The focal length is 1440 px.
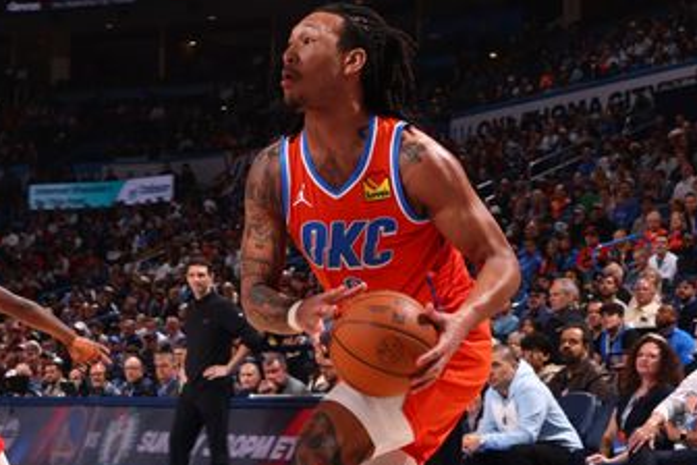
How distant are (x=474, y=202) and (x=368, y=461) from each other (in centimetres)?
72

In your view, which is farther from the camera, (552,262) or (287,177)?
(552,262)

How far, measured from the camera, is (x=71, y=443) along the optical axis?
572 inches

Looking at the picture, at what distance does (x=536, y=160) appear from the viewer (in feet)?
78.0

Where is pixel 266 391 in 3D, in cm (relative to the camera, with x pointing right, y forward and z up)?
(-70, 1219, -135)

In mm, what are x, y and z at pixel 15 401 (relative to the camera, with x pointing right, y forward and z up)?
(-3673, 15645, -1862)

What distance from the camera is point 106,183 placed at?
34926 millimetres

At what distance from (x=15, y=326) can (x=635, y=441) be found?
55.1 ft

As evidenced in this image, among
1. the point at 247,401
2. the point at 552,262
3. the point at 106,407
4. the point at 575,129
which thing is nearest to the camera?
the point at 247,401

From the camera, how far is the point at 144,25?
3925 cm

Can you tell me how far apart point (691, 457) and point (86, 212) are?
2713 cm

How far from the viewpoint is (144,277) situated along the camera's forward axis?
27186 mm

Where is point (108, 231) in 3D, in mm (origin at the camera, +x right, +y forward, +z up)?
(-5454, 32591, 25)

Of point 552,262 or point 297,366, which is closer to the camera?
point 297,366

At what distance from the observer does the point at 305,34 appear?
12.8 feet

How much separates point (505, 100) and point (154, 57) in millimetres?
14323

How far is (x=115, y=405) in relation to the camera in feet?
45.9

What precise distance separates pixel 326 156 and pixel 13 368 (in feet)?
46.1

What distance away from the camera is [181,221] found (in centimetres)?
3070

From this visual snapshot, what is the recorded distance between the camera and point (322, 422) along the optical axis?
145 inches

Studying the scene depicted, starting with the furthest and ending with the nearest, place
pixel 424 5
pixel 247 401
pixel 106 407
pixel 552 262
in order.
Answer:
pixel 424 5, pixel 552 262, pixel 106 407, pixel 247 401

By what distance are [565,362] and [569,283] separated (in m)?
2.77

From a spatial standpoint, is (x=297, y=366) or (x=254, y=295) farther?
(x=297, y=366)
